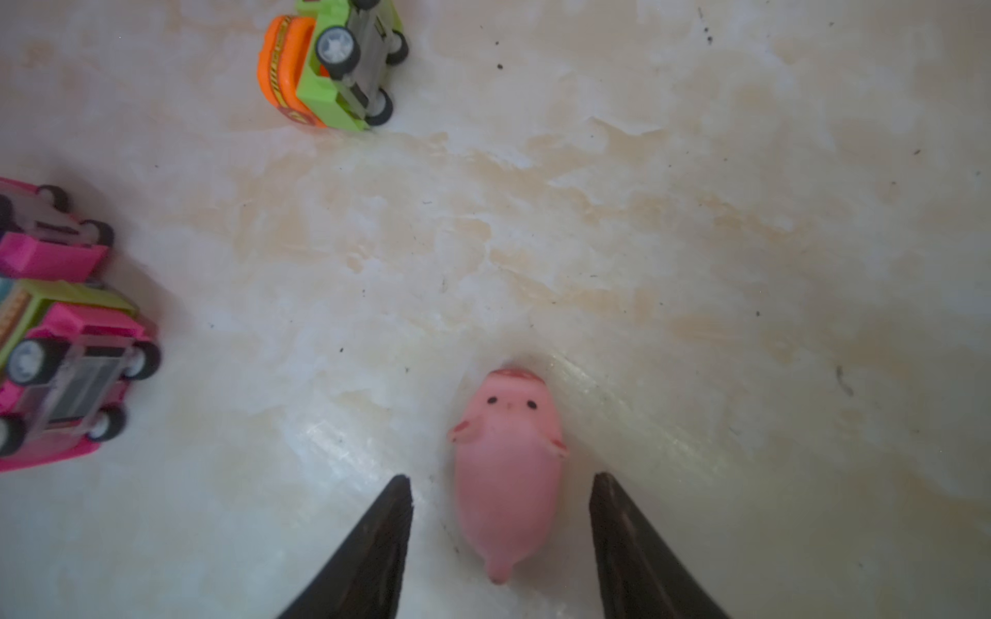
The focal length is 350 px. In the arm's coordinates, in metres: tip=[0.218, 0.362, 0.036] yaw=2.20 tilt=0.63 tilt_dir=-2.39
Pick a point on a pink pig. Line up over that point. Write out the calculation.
Pink pig: at (507, 433)
Going straight down, the gripper lands at: (495, 492)
Offset right in the picture ≈ 0.003 m
Offset up in the picture ≈ 0.015 m
Picture right, in the arm's axes = (cos(yaw), sin(yaw)) = (cos(2.20), sin(2.20)) = (-0.589, 0.808)
Picture up, in the arm's axes = (-sin(yaw), cos(yaw)) = (-0.808, -0.589)
Move = offset right · picture right + offset up · picture up = 0.003 · (-0.589, 0.808) + 0.015 · (-0.808, -0.589) = (-0.014, -0.006) m
New position = tip + move = (0.218, 0.362) + (-0.014, -0.006) = (0.204, 0.356) m
Length of the move = √((-0.014)² + (-0.006)²) = 0.015 m
Lined up before the move (within 0.02 m)? 0.015 < 0.02, so yes
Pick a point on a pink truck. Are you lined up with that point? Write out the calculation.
Pink truck: at (88, 346)
Going straight down, the gripper lands at: (495, 492)
Offset right in the picture ≈ -0.129 m
Offset up in the picture ≈ 0.037 m
Picture right, in the arm's axes = (cos(yaw), sin(yaw)) = (cos(2.20), sin(2.20)) = (-0.589, 0.808)
Picture up, in the arm's axes = (-sin(yaw), cos(yaw)) = (-0.808, -0.589)
Move = offset right · picture right + offset up · picture up = -0.129 · (-0.589, 0.808) + 0.037 · (-0.808, -0.589) = (0.046, -0.126) m
New position = tip + move = (0.218, 0.362) + (0.046, -0.126) = (0.264, 0.236) m
Length of the move = √(0.046² + (-0.126)²) = 0.134 m
Lined up (within 0.02 m)? 0.134 ≥ 0.02, so no
